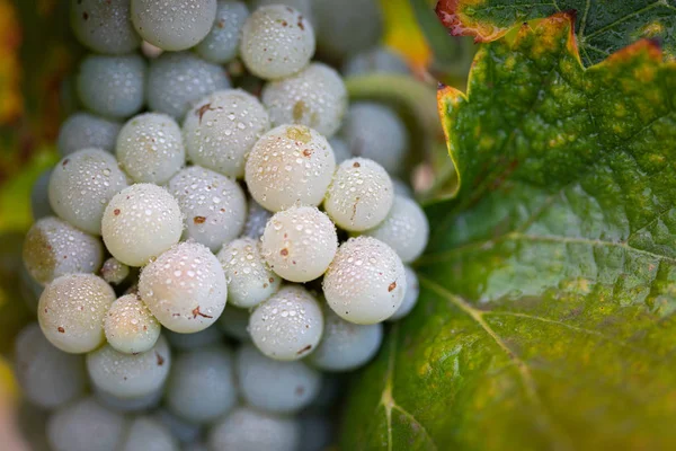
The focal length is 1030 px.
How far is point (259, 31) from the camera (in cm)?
19.2
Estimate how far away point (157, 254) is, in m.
0.174
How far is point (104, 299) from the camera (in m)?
0.177
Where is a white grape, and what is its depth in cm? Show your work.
Position in the image: (185, 288)
Opposite edges: (177, 245), (193, 332)
Span in the image = sqrt((193 - 177)**2 + (332 - 245)**2) = 88 px
Actual span ~ 1.4 cm
Distance = focal length * actual span / span in the image = 1030 * 1.4 / 88 = 16.4 cm
